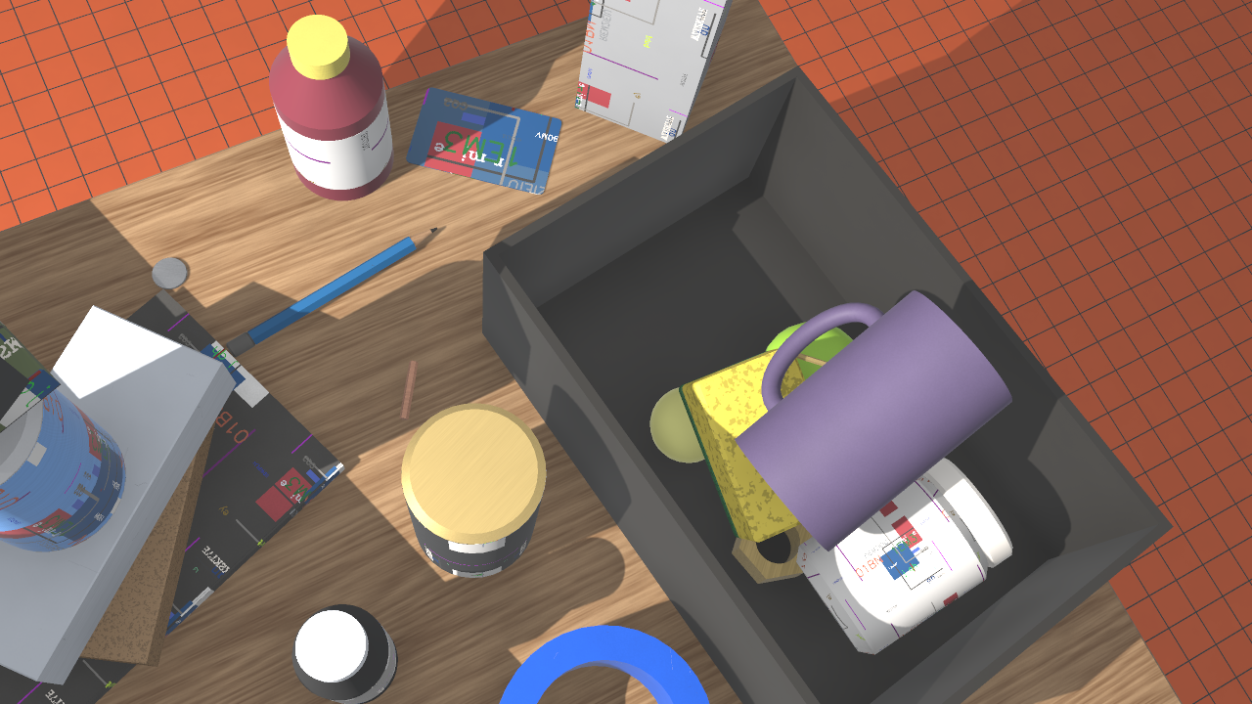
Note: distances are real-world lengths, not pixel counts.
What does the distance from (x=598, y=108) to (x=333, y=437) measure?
25.8 cm

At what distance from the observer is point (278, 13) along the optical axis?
1.702 meters

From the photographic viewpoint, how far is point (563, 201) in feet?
2.346

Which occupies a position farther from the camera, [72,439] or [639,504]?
[639,504]

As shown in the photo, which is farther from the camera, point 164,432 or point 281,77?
point 281,77

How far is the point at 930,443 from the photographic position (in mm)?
525

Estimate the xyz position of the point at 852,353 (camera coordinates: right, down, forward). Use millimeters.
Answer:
(105, 1, 540)

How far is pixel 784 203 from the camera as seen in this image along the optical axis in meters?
0.711

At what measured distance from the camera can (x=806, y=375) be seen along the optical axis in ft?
2.078

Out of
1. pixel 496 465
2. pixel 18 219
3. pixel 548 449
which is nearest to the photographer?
pixel 496 465

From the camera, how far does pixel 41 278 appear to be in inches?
26.03

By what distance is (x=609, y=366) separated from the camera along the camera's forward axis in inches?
26.85

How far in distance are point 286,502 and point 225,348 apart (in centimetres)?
9.9

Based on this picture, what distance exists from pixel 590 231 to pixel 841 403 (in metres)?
0.178

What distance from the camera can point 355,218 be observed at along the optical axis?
695 mm

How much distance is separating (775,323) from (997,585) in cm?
19.7

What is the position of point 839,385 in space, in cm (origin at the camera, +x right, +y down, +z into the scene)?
(9.7, 1.5, 53.1)

